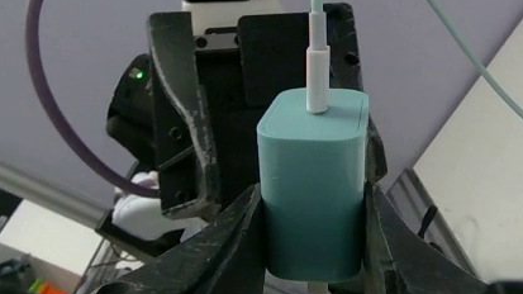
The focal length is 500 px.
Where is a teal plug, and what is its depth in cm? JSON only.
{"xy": [310, 152], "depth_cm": 12.0}
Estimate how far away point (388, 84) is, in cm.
76.7
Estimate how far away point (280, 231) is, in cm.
12.9
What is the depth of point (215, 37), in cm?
25.8
